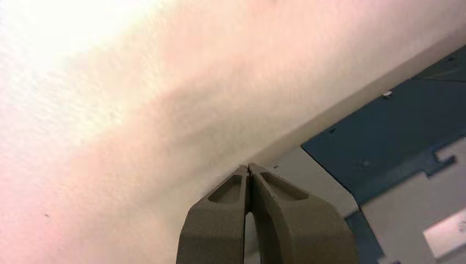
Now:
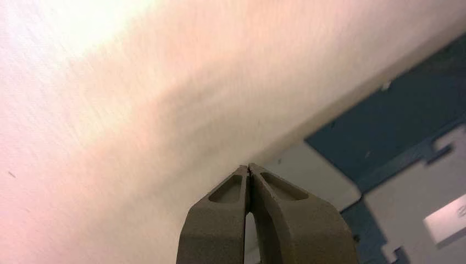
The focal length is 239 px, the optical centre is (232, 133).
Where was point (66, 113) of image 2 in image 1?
[101, 161]
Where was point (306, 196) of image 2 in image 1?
on the gripper
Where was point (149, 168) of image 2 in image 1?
[177, 212]
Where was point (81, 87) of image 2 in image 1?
[116, 137]
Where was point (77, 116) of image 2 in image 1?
[111, 164]
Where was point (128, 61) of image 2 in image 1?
[164, 115]
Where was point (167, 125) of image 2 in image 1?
[197, 174]
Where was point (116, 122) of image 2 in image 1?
[148, 170]
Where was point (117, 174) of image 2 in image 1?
[146, 218]
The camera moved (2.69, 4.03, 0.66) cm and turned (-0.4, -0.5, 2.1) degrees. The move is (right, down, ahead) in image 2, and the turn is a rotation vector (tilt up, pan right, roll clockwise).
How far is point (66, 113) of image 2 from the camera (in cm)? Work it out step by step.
Same point in image 1: (101, 161)
Lens distortion: small
Without the rotation = (101, 161) rotated by (0.4, 0.5, -2.1) degrees = (105, 164)
Parallax in y = 164 - 113 = 51 px
Pixels from centre = 164 - 133 = 31 px
Depth = (focal length · move down - pixels from centre · move ahead) / parallax = (239 · 4.03 - 31 · 0.66) / 51 = (963.17 - 20.46) / 51 = 942.71 / 51 = 18.5 cm
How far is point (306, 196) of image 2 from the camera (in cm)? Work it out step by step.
Same point in image 1: it moves with the camera, so can't triangulate
Depth by eye ≈ 9.3 cm
